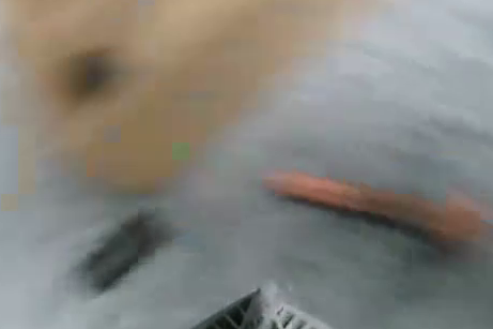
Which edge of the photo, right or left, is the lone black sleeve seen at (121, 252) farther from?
Right.
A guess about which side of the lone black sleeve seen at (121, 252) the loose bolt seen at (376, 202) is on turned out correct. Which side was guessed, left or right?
Right.
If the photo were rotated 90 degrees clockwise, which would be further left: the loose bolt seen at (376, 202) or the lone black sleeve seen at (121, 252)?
The lone black sleeve.
